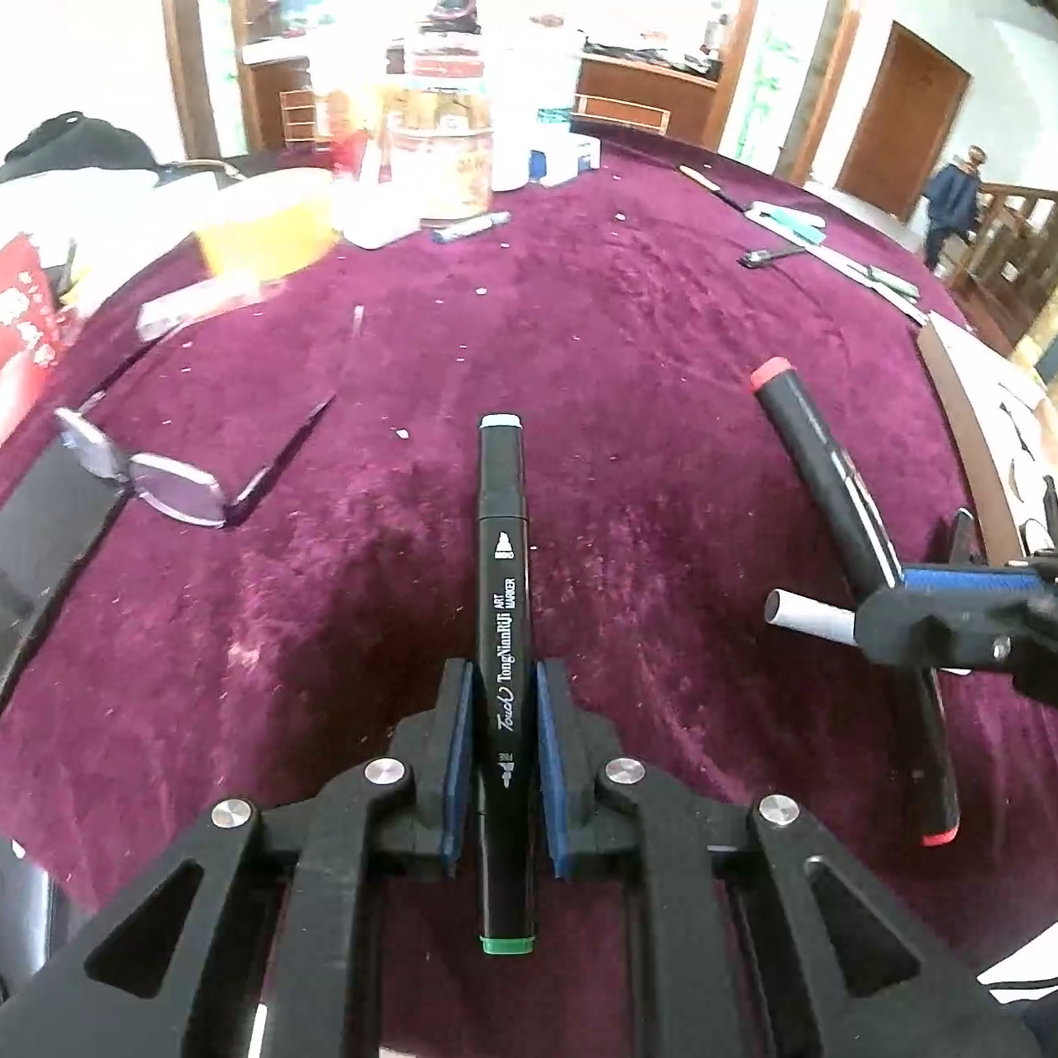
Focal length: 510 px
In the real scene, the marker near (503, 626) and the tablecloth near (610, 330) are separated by 226 millimeters, point to point.
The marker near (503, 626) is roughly 13 millimeters across.
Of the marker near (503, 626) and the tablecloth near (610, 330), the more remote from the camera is the tablecloth.
